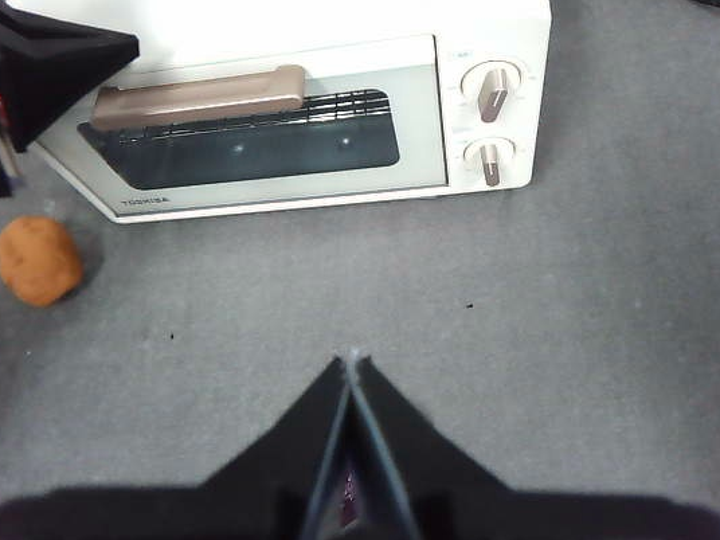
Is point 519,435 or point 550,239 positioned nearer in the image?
point 519,435

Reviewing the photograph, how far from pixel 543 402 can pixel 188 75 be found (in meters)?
0.324

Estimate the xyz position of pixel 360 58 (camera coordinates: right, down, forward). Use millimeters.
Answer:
(0, -125, 355)

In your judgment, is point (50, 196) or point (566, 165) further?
point (50, 196)

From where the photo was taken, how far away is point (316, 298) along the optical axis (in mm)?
501

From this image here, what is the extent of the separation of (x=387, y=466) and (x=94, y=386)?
0.472 m

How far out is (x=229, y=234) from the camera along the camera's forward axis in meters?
0.543

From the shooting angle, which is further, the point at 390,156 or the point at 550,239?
the point at 550,239

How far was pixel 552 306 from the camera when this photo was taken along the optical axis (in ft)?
1.528

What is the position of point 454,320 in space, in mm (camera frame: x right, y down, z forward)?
(74, 39, 474)

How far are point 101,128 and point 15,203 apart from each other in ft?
0.937

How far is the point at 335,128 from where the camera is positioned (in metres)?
0.425

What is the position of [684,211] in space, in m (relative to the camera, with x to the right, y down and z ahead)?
(0.256, -0.046, 0.482)

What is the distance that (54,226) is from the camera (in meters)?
0.532

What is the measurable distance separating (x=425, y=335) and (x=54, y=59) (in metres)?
0.309

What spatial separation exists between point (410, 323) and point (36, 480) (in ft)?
1.027

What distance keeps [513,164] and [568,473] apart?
222 mm

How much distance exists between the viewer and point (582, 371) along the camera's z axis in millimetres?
442

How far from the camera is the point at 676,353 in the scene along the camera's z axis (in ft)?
1.430

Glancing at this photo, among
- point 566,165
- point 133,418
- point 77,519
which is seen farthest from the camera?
point 566,165

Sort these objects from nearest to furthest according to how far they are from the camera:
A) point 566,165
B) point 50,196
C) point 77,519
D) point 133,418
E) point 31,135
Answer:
point 77,519, point 31,135, point 133,418, point 566,165, point 50,196

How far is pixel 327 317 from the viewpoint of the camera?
49.2 centimetres

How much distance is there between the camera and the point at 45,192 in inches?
23.61
